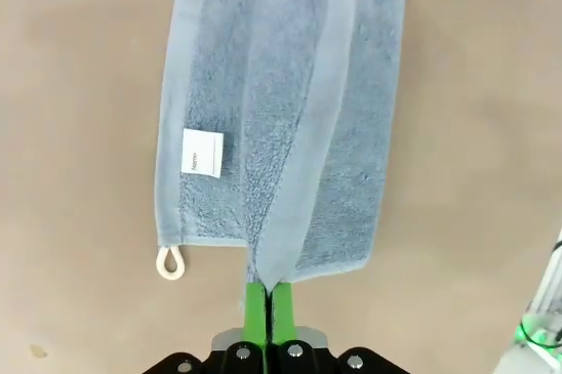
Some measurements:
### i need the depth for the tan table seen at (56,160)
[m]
0.256 m

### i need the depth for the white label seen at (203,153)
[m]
0.257 m

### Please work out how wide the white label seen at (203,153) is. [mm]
29 mm

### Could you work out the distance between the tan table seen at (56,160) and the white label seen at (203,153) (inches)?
4.7 in

